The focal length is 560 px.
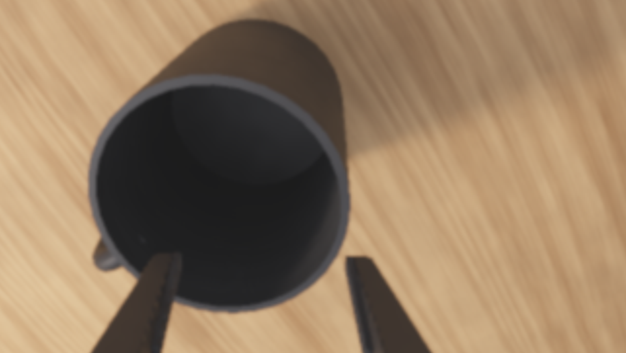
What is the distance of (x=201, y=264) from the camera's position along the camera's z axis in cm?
21.8

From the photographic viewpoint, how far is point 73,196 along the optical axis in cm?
30.1

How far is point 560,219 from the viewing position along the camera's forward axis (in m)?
0.299

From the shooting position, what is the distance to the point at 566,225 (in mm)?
300

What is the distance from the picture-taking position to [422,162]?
286 mm

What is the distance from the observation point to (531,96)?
269 millimetres

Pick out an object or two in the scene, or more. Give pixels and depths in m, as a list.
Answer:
- mug (229, 170): 0.287 m

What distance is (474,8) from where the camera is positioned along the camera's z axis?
0.826 feet
